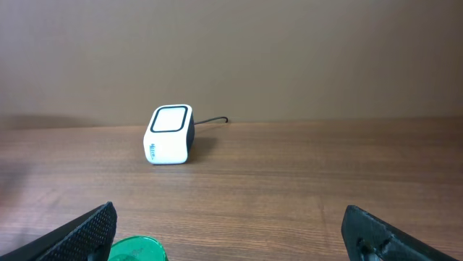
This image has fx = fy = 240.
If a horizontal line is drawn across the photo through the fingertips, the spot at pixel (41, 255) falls below it.
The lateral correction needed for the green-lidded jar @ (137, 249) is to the left.
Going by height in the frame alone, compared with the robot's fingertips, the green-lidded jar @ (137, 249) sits lower.
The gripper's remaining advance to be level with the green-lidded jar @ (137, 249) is 0.073 m.
